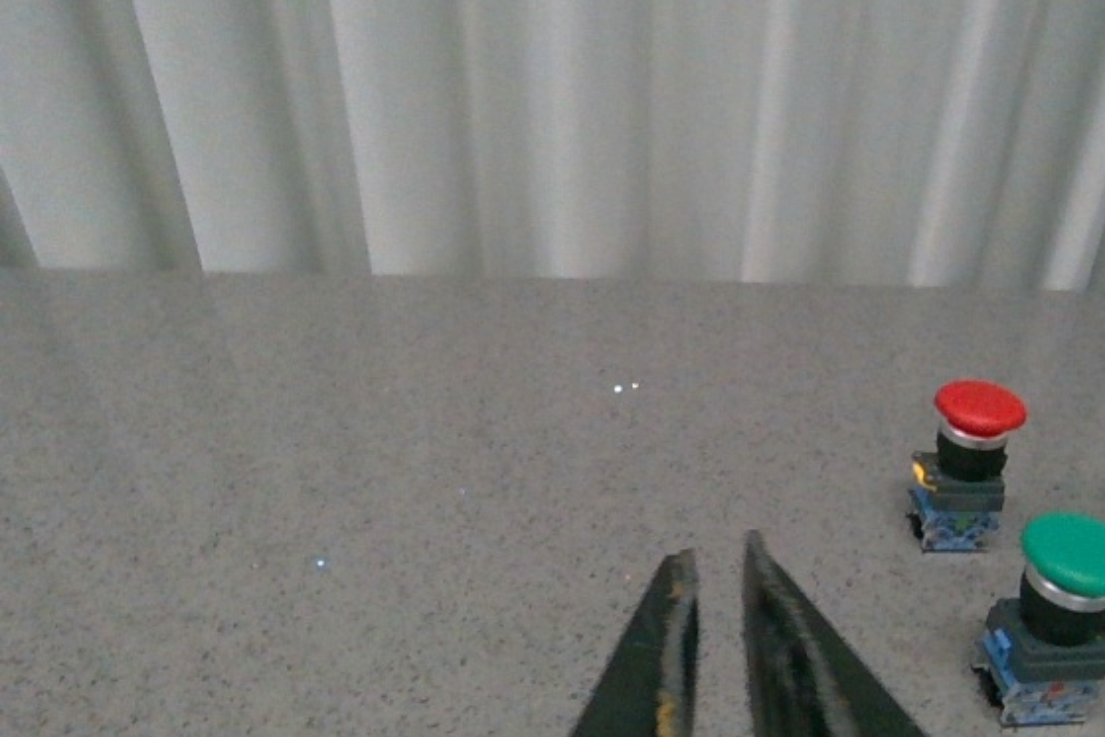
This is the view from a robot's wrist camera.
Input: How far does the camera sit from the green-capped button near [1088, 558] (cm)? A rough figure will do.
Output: 26 cm.
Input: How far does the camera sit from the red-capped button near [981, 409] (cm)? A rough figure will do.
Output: 34 cm.
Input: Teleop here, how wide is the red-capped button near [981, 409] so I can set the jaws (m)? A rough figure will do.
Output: 0.04 m.
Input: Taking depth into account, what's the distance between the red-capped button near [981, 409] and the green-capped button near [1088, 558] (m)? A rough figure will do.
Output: 0.09 m.
